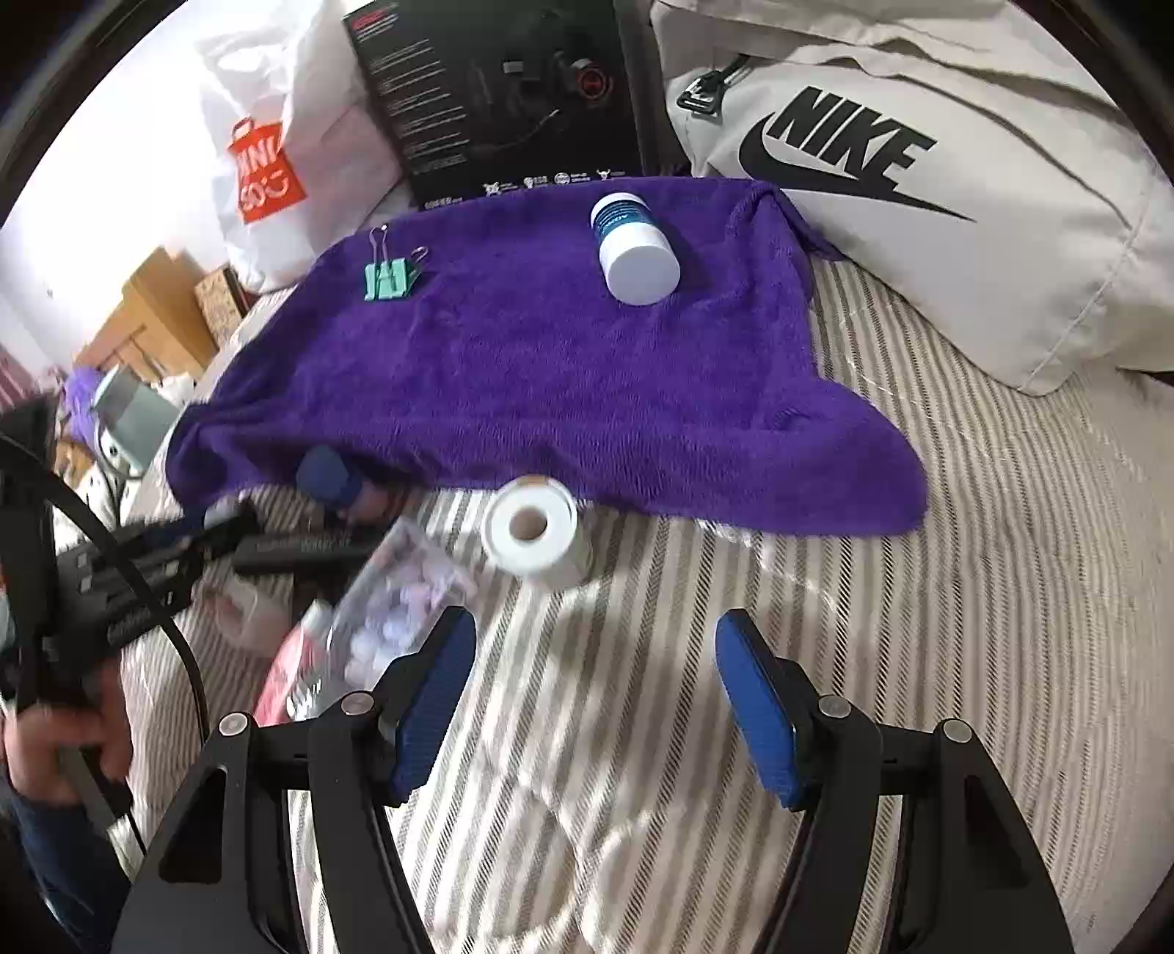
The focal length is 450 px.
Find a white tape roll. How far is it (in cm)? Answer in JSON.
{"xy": [532, 528], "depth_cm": 13.7}
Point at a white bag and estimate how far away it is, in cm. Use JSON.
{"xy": [307, 164], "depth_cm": 23.3}
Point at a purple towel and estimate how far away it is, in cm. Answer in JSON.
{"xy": [690, 405], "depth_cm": 17.3}
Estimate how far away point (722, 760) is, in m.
0.113
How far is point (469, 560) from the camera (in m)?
0.162
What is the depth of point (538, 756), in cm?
12.3
